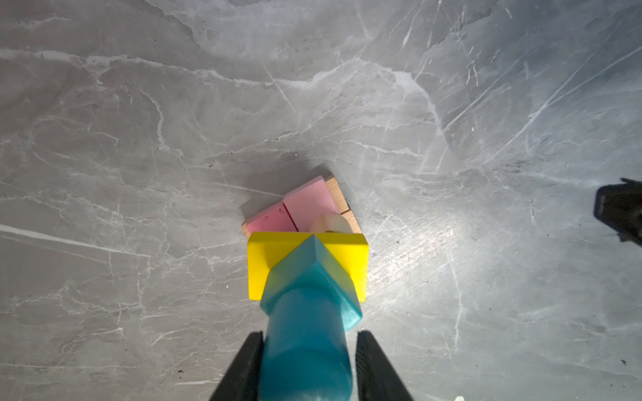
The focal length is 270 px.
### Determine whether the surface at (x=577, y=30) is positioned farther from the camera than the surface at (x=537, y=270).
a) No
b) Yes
a) No

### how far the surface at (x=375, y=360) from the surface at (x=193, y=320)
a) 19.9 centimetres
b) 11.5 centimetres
a) 19.9 centimetres

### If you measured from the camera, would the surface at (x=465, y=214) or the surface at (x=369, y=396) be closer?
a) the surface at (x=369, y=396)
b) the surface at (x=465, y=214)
a) the surface at (x=369, y=396)

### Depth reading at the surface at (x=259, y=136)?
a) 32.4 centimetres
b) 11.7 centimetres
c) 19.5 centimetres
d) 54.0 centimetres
c) 19.5 centimetres

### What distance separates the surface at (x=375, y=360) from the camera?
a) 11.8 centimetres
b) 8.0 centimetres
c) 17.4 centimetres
b) 8.0 centimetres

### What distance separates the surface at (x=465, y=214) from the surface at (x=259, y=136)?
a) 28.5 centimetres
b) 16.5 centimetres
b) 16.5 centimetres

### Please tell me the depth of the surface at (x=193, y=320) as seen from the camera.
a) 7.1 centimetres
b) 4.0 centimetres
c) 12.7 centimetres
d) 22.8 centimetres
d) 22.8 centimetres

